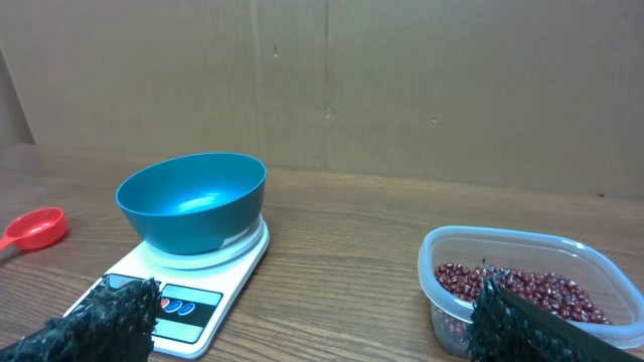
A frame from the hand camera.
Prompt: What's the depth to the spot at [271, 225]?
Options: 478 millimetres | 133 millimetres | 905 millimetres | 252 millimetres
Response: 478 millimetres

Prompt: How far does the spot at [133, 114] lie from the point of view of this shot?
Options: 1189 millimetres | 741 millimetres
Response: 741 millimetres

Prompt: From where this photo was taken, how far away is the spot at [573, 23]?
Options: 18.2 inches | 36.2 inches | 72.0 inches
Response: 18.2 inches

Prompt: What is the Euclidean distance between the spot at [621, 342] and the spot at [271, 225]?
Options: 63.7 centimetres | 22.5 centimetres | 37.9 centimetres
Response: 37.9 centimetres

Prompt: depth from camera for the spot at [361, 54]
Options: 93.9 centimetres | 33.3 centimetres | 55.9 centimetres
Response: 55.9 centimetres

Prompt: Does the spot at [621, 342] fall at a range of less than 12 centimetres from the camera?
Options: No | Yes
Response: No

